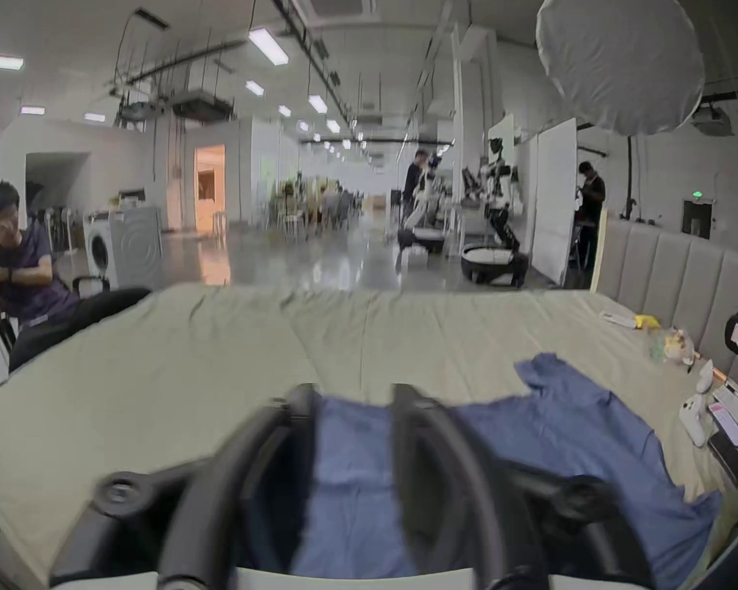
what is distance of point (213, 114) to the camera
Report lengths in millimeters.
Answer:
5172 mm
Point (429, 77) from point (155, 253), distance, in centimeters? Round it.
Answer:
715 cm
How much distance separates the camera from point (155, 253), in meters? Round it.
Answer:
2.08 m
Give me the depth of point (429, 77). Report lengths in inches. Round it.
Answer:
216 in
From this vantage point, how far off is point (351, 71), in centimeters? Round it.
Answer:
575 cm
